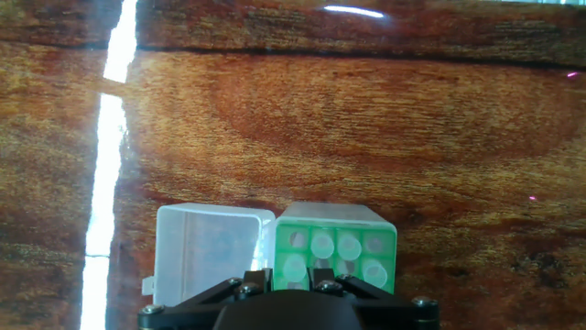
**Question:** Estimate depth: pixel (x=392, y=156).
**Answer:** approx. 415 millimeters

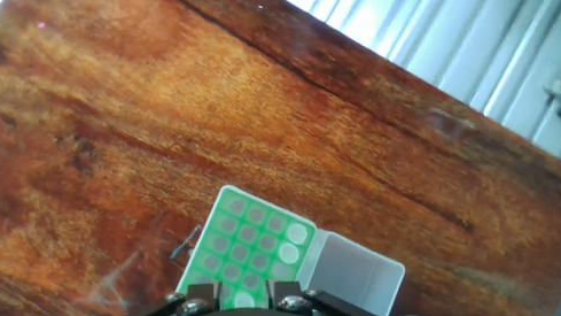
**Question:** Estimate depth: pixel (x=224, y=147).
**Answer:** approx. 562 millimeters

